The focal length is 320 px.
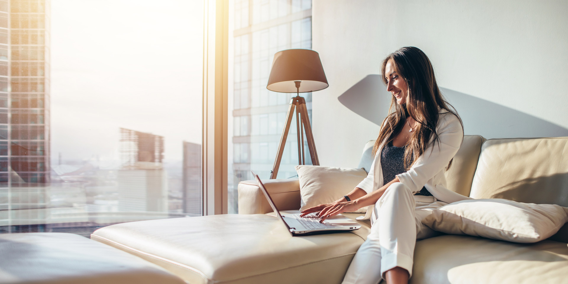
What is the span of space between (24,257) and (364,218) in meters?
1.20

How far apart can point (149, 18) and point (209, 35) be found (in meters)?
0.47

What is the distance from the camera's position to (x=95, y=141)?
217 cm

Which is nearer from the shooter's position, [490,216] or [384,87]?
[490,216]

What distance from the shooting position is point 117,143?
224 cm

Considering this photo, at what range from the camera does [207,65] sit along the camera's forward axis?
8.71 ft

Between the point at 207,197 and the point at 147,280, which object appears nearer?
the point at 147,280

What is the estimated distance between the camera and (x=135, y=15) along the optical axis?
2.34 metres

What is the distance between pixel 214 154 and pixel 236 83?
65cm

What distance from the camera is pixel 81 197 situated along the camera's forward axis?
6.93 feet

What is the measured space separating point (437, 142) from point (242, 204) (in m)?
1.07

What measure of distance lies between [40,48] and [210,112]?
3.81ft

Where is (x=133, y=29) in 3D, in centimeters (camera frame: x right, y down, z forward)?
(-109, -82, 233)

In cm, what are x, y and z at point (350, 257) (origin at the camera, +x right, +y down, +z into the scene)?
(23, 40, 110)

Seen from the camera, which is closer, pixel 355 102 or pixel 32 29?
pixel 32 29

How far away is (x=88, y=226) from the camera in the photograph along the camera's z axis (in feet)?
6.97

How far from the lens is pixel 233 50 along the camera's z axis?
109 inches

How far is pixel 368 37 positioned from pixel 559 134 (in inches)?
57.6

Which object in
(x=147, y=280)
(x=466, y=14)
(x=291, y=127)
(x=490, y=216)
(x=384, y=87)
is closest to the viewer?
(x=147, y=280)

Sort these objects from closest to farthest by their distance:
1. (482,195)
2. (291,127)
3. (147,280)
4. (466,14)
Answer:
(147,280)
(482,195)
(466,14)
(291,127)

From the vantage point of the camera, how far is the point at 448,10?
2059mm

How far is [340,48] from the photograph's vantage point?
2834 millimetres

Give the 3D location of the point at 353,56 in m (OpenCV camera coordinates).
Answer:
(0.59, -0.72, 2.71)
